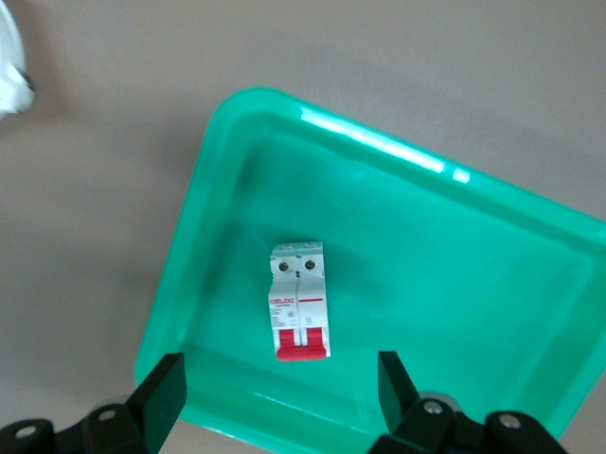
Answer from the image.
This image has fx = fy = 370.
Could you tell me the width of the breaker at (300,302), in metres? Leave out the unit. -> 0.036
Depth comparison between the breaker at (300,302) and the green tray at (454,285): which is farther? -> green tray
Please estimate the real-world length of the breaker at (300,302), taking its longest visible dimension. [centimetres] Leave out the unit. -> 8.3
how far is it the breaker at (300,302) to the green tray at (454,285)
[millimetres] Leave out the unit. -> 136
